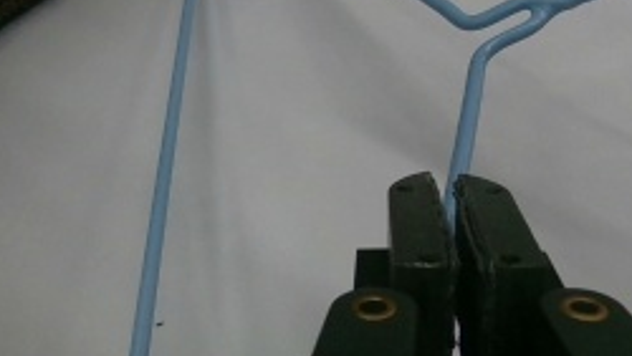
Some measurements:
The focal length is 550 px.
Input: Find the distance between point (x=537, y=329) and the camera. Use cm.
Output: Depth: 6 centimetres.
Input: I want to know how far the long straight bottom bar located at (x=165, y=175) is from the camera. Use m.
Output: Looks like 0.20 metres.
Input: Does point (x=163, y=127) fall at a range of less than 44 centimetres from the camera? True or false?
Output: true
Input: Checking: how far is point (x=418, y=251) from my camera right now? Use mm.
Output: 75 millimetres from the camera.
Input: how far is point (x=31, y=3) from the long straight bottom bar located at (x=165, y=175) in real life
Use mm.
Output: Around 117 millimetres.
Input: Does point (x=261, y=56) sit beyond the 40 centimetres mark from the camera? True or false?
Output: false
